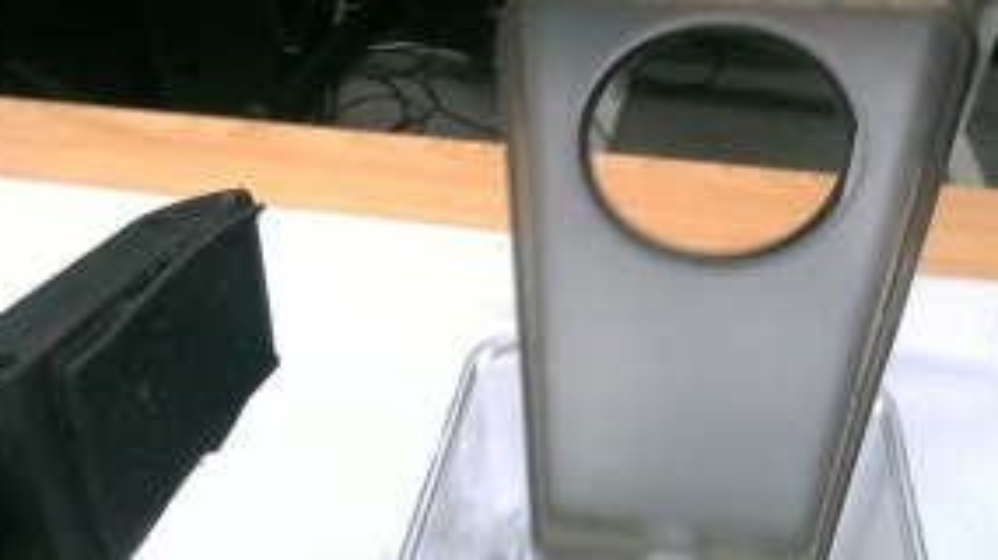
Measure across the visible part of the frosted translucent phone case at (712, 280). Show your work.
Physical size ~ 8.1 cm
Edges: (519, 274), (904, 286)
Apparent size = sqrt((904 - 519)**2 + (286 - 274)**2) = 385 px
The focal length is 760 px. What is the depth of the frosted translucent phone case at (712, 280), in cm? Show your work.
Distance from the camera = focal length * physical size / apparent size = 760 * 8.1 / 385 = 16.0 cm
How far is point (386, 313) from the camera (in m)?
0.301
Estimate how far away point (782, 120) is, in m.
1.783
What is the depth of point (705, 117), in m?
1.802
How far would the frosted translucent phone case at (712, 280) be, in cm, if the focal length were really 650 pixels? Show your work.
Distance from the camera = focal length * physical size / apparent size = 650 * 8.1 / 385 = 13.7 cm
